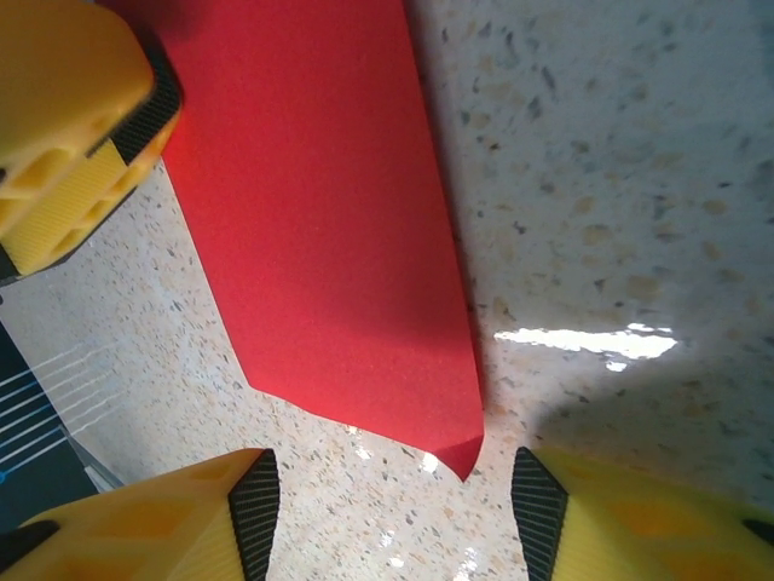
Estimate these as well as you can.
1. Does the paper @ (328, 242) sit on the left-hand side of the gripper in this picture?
yep
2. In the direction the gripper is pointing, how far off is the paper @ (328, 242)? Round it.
3 cm
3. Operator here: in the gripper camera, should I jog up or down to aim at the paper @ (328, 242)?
up
